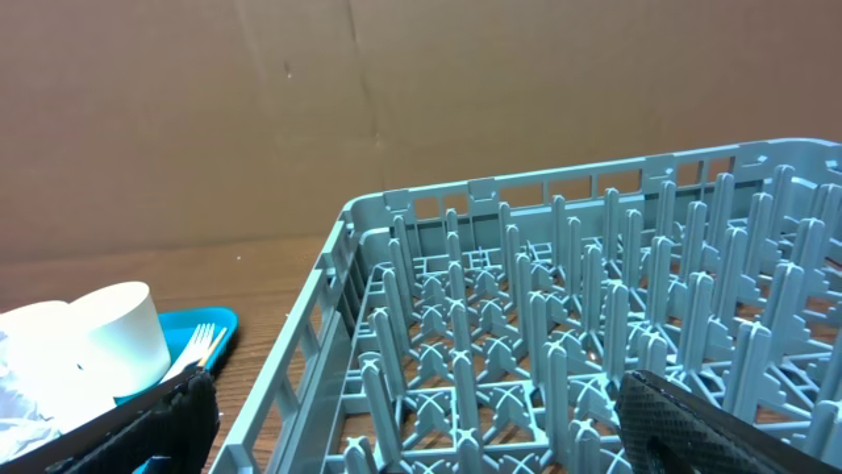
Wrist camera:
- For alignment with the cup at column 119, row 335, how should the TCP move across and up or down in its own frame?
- It's 24.8 centimetres left and 14.9 centimetres down in the gripper's frame.
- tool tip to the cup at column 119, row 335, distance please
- Looks like 35.8 centimetres.
